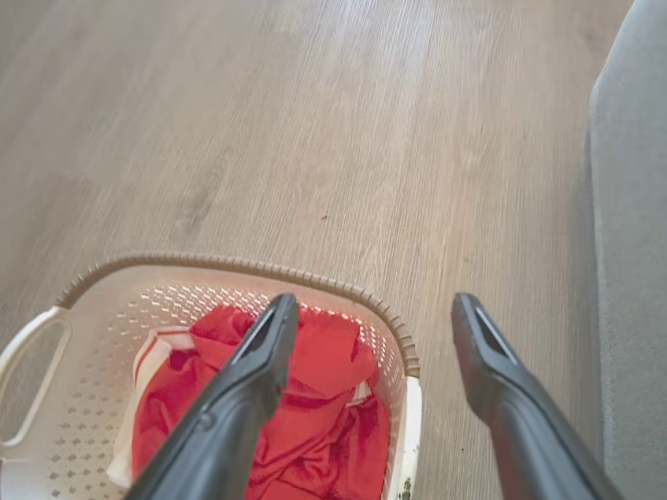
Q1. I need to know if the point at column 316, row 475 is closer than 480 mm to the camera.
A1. Yep

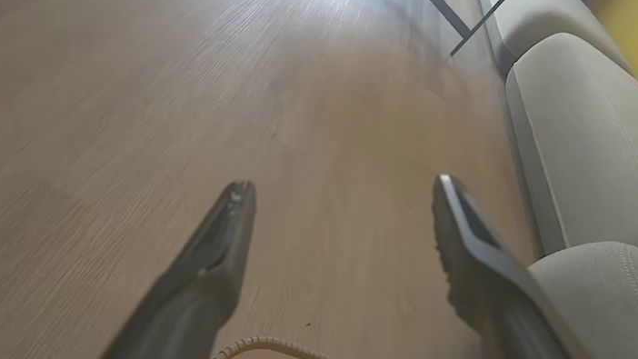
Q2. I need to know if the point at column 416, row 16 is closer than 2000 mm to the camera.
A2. Yep

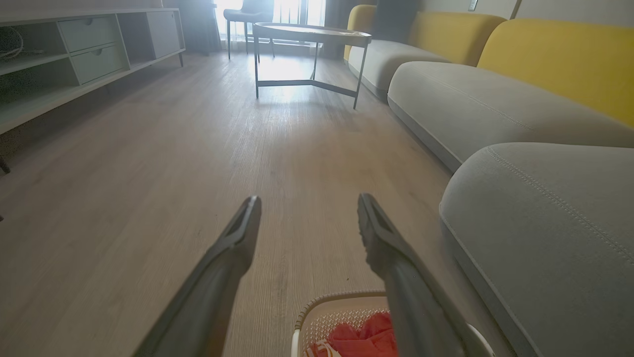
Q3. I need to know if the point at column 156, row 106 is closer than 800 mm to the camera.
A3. Nope

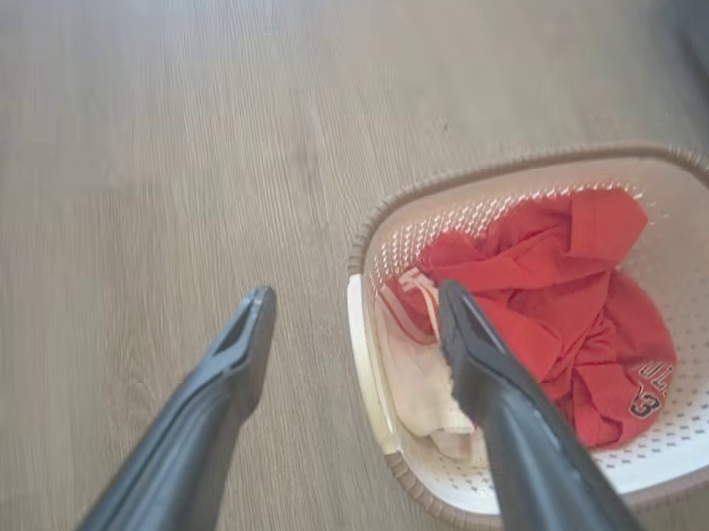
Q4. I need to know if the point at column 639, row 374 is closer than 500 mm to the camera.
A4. Yep

